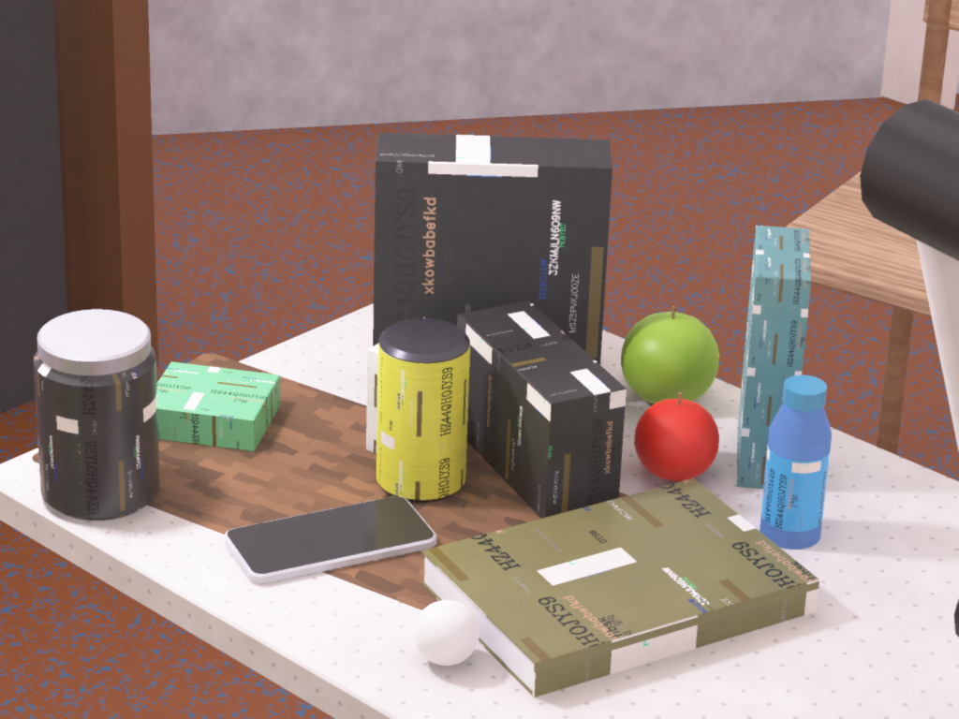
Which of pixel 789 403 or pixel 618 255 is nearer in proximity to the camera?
pixel 789 403

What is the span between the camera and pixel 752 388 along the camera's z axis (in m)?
1.863

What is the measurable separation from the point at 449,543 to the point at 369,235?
2.231 meters

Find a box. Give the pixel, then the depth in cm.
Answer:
[542, 410], 181.5 cm

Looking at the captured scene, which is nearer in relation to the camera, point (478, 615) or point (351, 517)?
point (478, 615)

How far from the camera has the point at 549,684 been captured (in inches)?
65.09

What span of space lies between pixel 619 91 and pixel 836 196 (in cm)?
147.6

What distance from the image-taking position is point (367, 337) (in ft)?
6.895

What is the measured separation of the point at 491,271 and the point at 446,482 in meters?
0.187

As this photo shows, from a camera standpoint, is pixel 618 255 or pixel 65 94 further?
pixel 618 255

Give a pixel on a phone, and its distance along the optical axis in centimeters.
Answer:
(329,539), 180.0 centimeters

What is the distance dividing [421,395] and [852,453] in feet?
1.169

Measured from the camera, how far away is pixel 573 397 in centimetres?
180.9

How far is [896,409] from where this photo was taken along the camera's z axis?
332.6 centimetres

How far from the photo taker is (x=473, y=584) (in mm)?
1721

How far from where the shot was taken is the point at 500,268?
1.953 metres

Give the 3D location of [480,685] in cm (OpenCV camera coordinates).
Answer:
(0.1, 21.3, 166.2)

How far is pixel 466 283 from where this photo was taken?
1959mm

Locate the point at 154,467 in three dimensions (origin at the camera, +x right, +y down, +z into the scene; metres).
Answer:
(-0.234, 0.078, 1.837)
